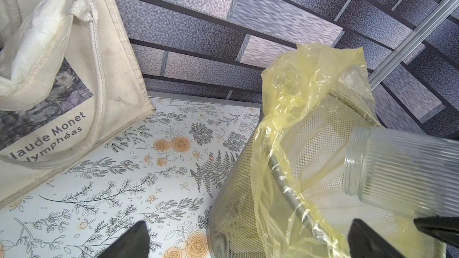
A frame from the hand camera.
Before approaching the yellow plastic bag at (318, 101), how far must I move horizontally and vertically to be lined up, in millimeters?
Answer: right by 66 mm, up by 13 mm
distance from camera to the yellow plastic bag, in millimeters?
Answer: 187 mm
